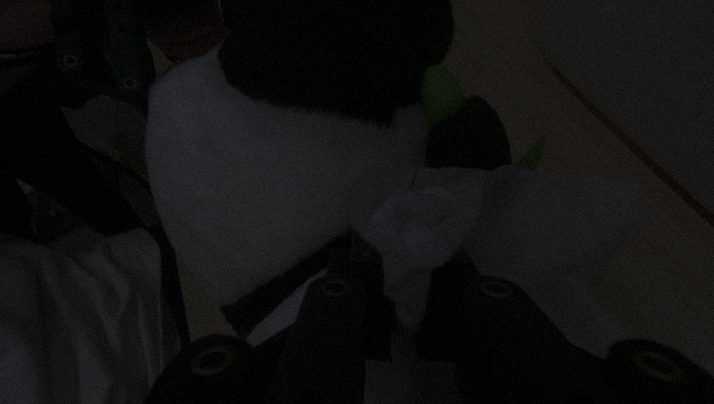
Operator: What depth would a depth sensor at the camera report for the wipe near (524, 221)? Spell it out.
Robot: nine centimetres
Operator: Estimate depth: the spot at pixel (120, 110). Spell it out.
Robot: one hundred fifty centimetres
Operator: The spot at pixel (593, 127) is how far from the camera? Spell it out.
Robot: twenty-six centimetres
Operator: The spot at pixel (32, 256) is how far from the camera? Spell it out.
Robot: thirty-five centimetres
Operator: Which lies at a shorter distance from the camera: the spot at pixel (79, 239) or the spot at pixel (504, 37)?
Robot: the spot at pixel (504, 37)
